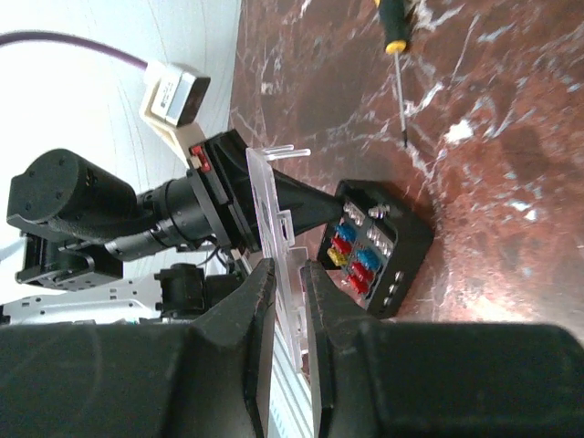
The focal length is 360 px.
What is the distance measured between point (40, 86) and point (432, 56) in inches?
26.82

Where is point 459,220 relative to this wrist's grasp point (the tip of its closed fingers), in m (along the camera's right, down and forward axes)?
(0.111, -0.019, 0.079)

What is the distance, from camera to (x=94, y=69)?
649mm

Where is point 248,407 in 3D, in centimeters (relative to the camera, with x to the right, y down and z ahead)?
(-0.8, 3.4, 6.5)

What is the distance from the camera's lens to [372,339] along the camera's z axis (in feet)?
0.115

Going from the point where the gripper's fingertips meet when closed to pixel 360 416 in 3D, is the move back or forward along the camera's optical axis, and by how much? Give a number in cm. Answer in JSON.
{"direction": "back", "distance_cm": 10.7}

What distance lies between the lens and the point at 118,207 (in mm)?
283

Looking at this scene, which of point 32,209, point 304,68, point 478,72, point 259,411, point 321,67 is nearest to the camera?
point 259,411

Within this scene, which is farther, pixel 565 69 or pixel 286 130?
pixel 286 130

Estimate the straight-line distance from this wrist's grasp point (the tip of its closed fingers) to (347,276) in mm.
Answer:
157

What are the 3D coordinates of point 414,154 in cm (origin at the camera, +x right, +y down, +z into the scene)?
(8.8, -4.9, 26.2)

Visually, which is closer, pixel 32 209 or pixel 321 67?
pixel 32 209

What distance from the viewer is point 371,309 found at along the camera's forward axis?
0.264 metres

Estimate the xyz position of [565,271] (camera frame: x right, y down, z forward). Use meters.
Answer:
(0.131, 0.024, 0.172)

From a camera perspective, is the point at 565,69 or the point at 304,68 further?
the point at 304,68

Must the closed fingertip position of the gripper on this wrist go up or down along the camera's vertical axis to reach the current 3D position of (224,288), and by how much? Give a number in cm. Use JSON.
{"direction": "down", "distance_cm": 9.6}

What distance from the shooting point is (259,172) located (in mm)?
139

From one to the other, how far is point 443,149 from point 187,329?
9.32 inches

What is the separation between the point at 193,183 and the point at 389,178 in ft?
0.504

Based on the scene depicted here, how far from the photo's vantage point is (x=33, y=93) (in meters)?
0.632

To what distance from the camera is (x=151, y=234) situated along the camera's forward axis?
30.6 centimetres

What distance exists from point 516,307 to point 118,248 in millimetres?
310

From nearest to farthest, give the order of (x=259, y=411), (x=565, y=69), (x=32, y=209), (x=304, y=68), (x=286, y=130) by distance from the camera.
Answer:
(x=259, y=411)
(x=565, y=69)
(x=32, y=209)
(x=304, y=68)
(x=286, y=130)

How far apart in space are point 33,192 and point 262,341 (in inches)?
10.36

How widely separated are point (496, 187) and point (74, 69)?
28.28 inches

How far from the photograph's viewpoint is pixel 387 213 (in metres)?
0.255

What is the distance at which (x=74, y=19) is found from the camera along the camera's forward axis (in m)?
0.612
